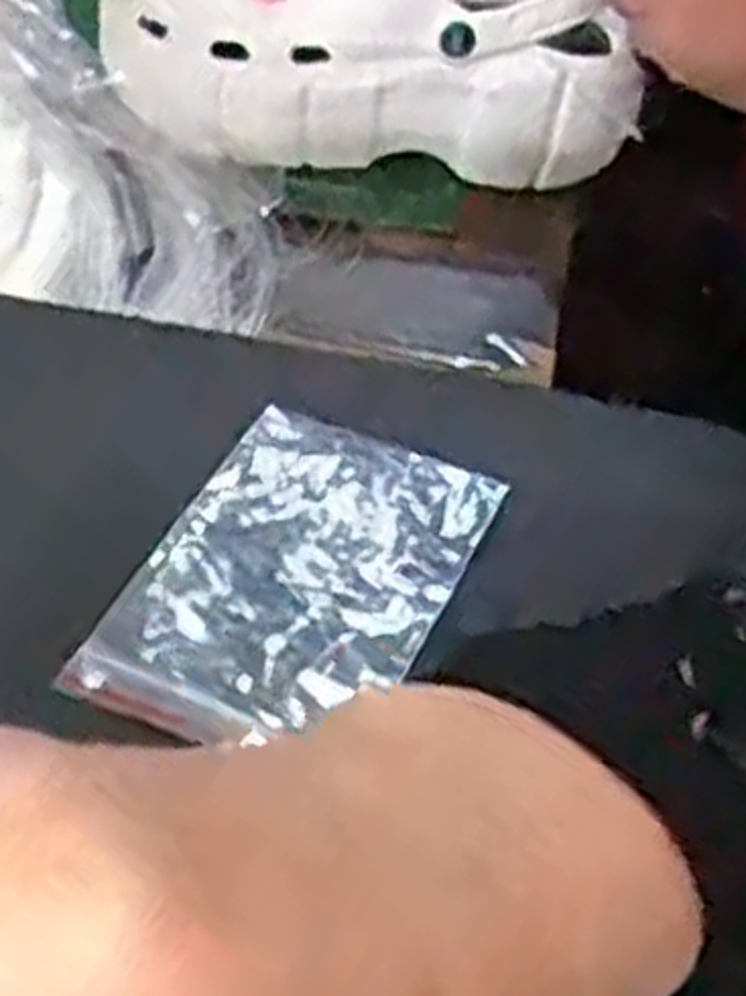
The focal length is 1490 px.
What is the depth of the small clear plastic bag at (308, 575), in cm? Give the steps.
Edge pixels: (55, 685), (507, 489)
Actual size ≈ 12.2 cm
Size in pixels = √((507 - 55)² + (685 - 489)²) = 493 px
Depth = focal length · actual size / size in pixels = 1490 · 12.2 / 493 = 36.9 cm
